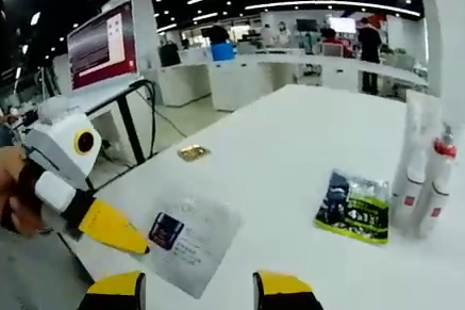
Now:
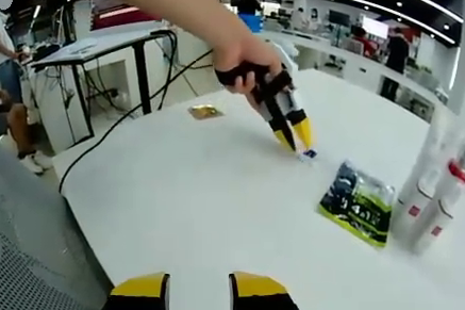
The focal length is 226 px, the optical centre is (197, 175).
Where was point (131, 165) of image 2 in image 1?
[133, 216]
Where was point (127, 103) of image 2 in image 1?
[120, 152]
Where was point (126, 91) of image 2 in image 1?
[117, 140]
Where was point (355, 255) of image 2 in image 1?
[359, 257]
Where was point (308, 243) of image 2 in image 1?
[310, 257]
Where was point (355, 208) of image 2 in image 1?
[352, 213]
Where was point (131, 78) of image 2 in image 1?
[119, 127]
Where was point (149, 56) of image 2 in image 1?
[133, 107]
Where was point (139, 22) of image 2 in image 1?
[117, 76]
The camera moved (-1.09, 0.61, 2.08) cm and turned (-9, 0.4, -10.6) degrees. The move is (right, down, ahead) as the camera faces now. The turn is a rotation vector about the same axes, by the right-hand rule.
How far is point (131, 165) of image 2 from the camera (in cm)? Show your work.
Same point in image 1: (133, 216)
Lens distortion: small
With the camera's turn undone = (133, 216) rotated by (9, -0.4, 10.6) degrees = (129, 168)
Shift in y = 168 − 165 = 3 px, too small to triangulate
Estimated depth ≈ 35.4 cm
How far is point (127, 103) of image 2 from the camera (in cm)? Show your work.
Same point in image 1: (120, 152)
Lens distortion: too large to triangulate
Estimated depth ≈ 199.0 cm
